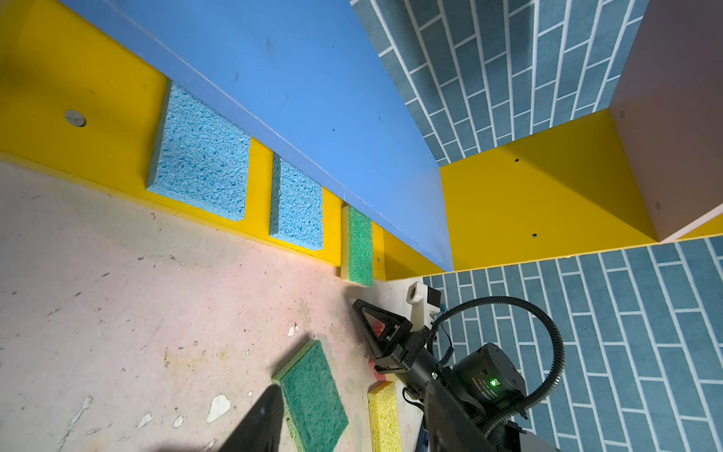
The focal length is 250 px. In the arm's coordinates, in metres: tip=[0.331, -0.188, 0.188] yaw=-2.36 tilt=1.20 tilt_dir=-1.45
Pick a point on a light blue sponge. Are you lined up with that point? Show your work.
Light blue sponge: pixel (199, 162)
Where the gripper would land if lowered vertically: (139, 376)
Offset right in the image ≈ -0.006 m (measured parallel to the ground, though from here the point appears right of the landing spot)
Offset up in the image ≈ 0.156 m
Image right, in the arm's axes = (cos(yaw), sin(yaw)) = (cos(-2.36), sin(-2.36)) = (-0.710, -0.704)
Image up, in the arm's axes = (-sin(yaw), cos(yaw)) = (0.704, -0.710)
Move = offset right × image right + offset up × image up = -0.006 × (-0.710, -0.704) + 0.156 × (0.704, -0.710) = (0.114, -0.107) m
Target = tip + move = (0.331, -0.188) + (0.114, -0.107) = (0.445, -0.295) m
Length of the move = √(0.114² + (-0.107)²) = 0.156 m
Lined up (within 0.02 m)? 0.156 ≥ 0.02, so no
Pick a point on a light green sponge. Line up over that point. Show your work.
Light green sponge: pixel (317, 421)
Where the gripper would land if lowered vertically: (139, 376)
Offset right in the image ≈ 0.178 m
Offset up in the image ≈ -0.055 m
Image right, in the arm's axes = (cos(yaw), sin(yaw)) = (cos(-2.36), sin(-2.36)) = (-0.710, -0.704)
Image up, in the arm's axes = (-sin(yaw), cos(yaw)) = (0.704, -0.710)
Move = offset right × image right + offset up × image up = 0.178 × (-0.710, -0.704) + (-0.055) × (0.704, -0.710) = (-0.165, -0.086) m
Target = tip + move = (0.331, -0.188) + (-0.165, -0.086) = (0.166, -0.274) m
Length of the move = √((-0.165)² + (-0.086)²) = 0.186 m
Lined up already (within 0.02 m)? 0.186 ≥ 0.02, so no
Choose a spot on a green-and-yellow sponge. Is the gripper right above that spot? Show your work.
Green-and-yellow sponge: pixel (357, 247)
Where the gripper would land if lowered vertically: (139, 376)
Offset right in the image ≈ 0.244 m
Offset up in the image ≈ 0.161 m
Image right, in the arm's axes = (cos(yaw), sin(yaw)) = (cos(-2.36), sin(-2.36)) = (-0.710, -0.704)
Image up, in the arm's axes = (-sin(yaw), cos(yaw)) = (0.704, -0.710)
Move = offset right × image right + offset up × image up = 0.244 × (-0.710, -0.704) + 0.161 × (0.704, -0.710) = (-0.060, -0.286) m
Target = tip + move = (0.331, -0.188) + (-0.060, -0.286) = (0.271, -0.474) m
Length of the move = √((-0.060)² + (-0.286)²) = 0.292 m
Lined up (within 0.02 m)? 0.292 ≥ 0.02, so no
